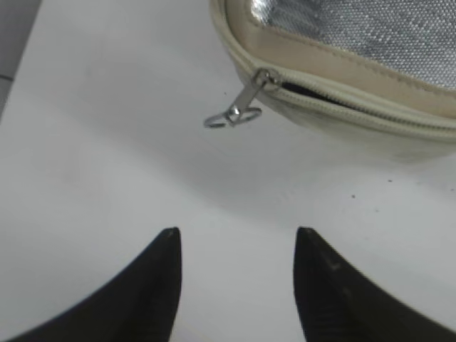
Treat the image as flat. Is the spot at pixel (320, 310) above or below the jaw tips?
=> below
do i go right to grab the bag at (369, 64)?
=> yes
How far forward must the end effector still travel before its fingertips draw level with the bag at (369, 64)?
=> 4 cm
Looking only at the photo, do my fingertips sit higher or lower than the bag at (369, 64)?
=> lower
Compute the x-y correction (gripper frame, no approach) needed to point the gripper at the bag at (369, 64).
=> 5 cm to the right, then 6 cm up
